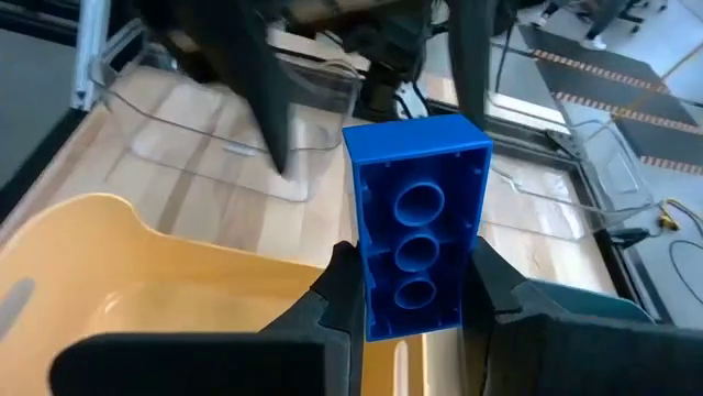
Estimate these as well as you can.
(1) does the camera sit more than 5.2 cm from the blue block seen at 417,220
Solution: Yes
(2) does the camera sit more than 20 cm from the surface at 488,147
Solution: No
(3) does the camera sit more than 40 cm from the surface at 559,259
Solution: Yes
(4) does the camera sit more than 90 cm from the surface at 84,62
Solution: No
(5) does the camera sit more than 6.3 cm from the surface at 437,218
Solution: Yes
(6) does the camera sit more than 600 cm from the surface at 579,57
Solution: No
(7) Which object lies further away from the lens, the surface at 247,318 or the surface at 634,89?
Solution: surface at 634,89
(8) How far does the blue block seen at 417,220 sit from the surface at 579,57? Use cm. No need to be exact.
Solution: 376
